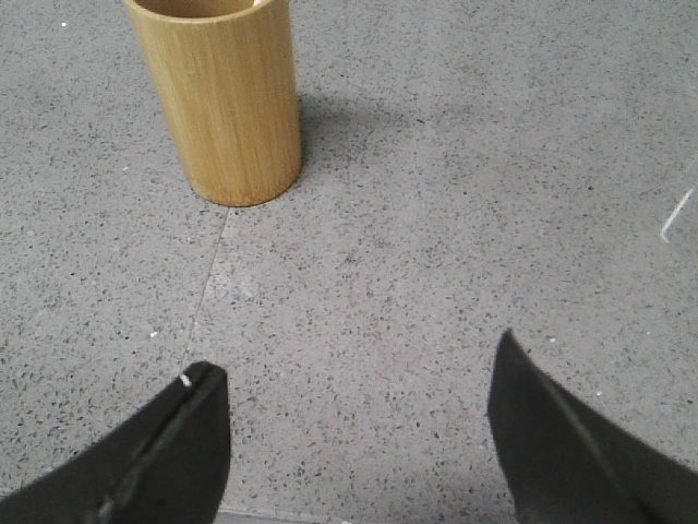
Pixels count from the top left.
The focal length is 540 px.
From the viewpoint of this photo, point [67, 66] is 44 cm away.
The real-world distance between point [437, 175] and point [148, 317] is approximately 21 cm.
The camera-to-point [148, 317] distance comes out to 31 cm.
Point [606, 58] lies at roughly 44 cm from the camera.
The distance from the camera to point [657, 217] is 34 cm.
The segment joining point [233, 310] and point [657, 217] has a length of 27 cm.
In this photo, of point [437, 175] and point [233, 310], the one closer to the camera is point [233, 310].
